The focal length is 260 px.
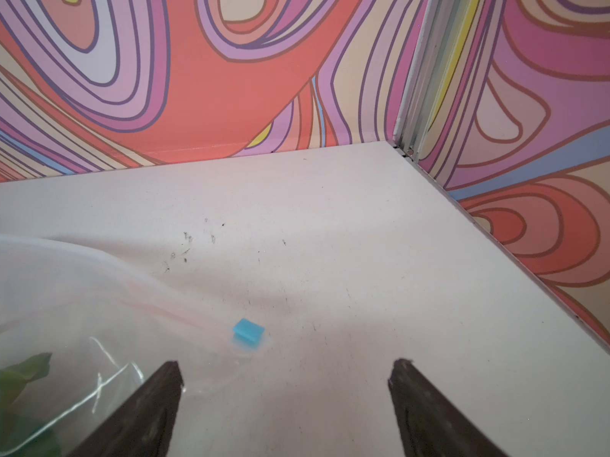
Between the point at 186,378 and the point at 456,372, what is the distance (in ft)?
0.59

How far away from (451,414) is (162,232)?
27.6cm

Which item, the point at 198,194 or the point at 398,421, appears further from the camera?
the point at 198,194

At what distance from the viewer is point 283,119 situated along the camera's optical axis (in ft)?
1.33

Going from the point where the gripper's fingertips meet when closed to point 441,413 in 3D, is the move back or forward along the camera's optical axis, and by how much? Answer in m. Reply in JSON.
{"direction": "back", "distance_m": 0.025}

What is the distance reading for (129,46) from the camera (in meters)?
0.31

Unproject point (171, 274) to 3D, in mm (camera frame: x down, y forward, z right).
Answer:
(40, 225, -123)

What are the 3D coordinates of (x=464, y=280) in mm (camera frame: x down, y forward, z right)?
(42, 236, 139)

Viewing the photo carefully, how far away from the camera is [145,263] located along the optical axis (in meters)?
0.23

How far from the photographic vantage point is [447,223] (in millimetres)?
288

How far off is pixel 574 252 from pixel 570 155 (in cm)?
8.5

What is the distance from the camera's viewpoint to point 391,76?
407 millimetres

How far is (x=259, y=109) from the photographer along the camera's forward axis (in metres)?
0.39

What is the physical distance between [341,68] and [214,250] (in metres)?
0.31

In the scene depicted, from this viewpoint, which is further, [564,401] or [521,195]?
[521,195]

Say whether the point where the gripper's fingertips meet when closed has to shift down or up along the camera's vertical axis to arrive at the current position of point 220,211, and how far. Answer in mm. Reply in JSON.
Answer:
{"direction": "up", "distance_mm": 69}

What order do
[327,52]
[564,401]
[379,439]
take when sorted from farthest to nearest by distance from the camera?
[327,52]
[564,401]
[379,439]

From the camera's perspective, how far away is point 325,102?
16.02 inches

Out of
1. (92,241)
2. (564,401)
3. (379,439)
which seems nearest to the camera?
(379,439)

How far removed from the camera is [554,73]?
0.26 m

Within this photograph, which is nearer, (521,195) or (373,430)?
(373,430)

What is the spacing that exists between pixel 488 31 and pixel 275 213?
321 millimetres

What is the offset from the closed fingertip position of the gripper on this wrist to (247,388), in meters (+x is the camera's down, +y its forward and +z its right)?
(0.048, 0.071, -0.030)

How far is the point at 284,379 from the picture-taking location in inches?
6.73

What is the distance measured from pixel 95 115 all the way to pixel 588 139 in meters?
0.55

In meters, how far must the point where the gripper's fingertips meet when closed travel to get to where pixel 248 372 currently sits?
0.09

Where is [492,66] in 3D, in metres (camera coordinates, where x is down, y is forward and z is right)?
(-0.179, 0.319, 0.218)
